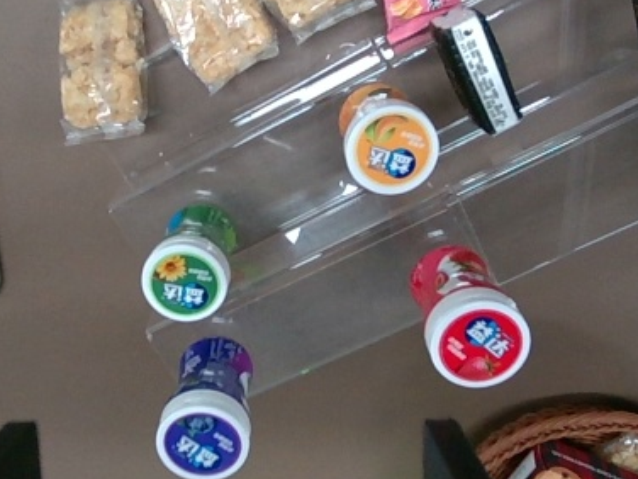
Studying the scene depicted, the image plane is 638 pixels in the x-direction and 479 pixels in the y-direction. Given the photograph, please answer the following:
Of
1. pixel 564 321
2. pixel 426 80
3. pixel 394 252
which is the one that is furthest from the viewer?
pixel 564 321

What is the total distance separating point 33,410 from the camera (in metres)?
0.649

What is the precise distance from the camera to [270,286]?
0.446 metres

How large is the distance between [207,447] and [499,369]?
0.172 metres

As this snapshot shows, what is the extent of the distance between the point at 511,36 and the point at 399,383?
0.333 meters

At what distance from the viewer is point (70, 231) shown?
58.0 centimetres

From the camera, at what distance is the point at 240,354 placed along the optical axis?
1.459 ft

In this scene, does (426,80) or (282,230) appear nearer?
(426,80)

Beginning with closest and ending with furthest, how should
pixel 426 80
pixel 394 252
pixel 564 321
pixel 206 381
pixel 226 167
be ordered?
pixel 206 381 → pixel 394 252 → pixel 426 80 → pixel 226 167 → pixel 564 321

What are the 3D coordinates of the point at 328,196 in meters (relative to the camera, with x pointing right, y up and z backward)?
(0.007, 0.038, -0.570)

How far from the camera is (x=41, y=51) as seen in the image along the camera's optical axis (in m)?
0.520

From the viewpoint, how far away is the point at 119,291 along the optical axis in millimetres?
603

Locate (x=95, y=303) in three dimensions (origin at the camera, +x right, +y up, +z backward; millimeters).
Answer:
(-210, -60, -607)

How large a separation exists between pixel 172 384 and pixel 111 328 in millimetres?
82

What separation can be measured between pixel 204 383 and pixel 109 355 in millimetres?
267

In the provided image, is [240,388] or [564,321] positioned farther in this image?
[564,321]

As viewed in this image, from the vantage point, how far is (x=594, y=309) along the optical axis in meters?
0.622

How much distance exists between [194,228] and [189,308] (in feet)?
0.177

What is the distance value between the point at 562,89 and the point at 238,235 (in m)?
0.297

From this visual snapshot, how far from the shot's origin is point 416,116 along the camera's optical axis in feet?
1.237

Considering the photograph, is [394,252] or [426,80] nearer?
[394,252]

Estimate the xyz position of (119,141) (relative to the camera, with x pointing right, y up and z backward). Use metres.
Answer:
(-0.171, 0.084, -0.549)

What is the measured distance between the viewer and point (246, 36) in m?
0.469
